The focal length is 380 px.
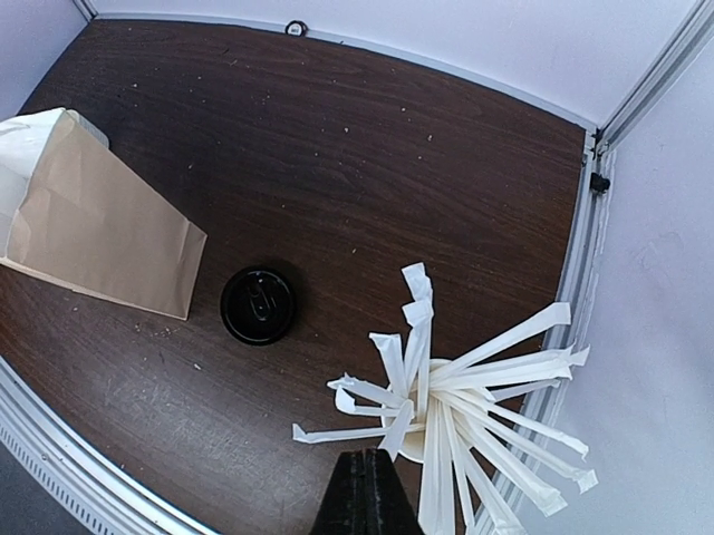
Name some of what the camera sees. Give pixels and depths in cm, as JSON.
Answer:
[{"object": "black plastic lid", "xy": [258, 304], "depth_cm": 42.0}]

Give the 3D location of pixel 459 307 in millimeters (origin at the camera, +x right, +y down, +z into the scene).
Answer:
(110, 48, 422)

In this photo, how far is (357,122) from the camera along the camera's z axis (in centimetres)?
49.4

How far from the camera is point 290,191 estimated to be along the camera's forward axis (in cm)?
46.7

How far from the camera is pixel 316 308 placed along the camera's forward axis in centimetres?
42.6

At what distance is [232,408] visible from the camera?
0.396 meters

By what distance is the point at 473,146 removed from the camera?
0.480 metres

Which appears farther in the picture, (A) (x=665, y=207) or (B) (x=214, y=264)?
(B) (x=214, y=264)

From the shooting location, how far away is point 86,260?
0.245 metres

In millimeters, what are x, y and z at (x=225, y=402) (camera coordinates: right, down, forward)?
(-158, 159, 398)

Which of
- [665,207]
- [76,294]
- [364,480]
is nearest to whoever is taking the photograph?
[364,480]

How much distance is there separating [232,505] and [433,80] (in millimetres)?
630

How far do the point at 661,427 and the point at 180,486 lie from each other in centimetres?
50.6

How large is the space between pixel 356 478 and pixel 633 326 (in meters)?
0.385

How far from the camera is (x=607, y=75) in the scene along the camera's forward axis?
0.413 metres

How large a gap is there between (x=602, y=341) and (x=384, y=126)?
1.292 feet

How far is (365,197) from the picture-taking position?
461 millimetres
